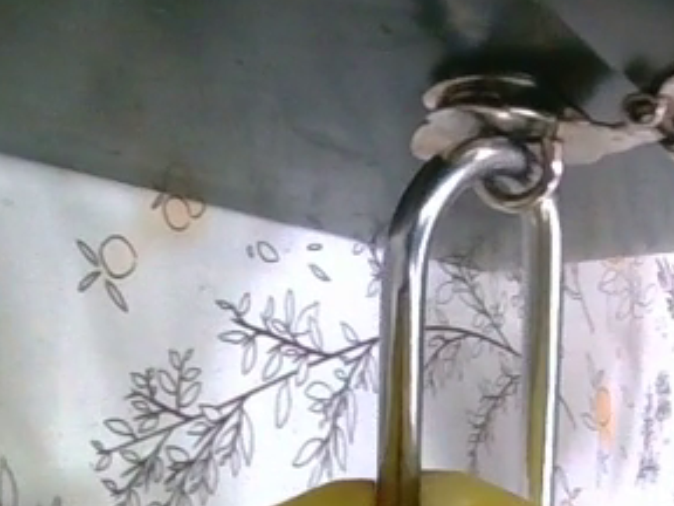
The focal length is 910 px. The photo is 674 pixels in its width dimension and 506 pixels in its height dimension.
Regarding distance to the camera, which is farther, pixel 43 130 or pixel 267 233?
pixel 267 233

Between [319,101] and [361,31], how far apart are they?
0.061ft

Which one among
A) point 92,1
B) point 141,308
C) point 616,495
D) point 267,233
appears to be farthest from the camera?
point 616,495

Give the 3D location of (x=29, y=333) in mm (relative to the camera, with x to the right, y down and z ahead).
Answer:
(-36, 9, 109)

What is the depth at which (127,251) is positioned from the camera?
4.81 inches

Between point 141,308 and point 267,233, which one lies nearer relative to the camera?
point 141,308

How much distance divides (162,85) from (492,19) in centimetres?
3.4

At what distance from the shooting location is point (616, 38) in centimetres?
8.0

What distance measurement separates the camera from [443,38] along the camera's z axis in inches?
3.20

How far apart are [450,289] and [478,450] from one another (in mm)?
36

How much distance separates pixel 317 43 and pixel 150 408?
0.061 meters

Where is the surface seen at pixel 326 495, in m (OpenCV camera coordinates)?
(-0.001, 0.023, 0.087)

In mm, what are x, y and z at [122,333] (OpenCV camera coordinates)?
(-28, 10, 120)

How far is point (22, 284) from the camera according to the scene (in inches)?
4.27

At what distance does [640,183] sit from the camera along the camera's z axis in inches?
5.52

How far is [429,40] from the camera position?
0.081 metres

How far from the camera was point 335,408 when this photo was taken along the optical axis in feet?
0.516

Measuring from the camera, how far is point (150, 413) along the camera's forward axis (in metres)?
0.123

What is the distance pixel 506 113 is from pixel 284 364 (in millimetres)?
69

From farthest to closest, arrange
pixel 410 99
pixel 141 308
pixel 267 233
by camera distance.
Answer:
1. pixel 267 233
2. pixel 141 308
3. pixel 410 99

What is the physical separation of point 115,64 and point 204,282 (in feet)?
0.173

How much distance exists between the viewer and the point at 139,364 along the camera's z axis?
4.81 inches
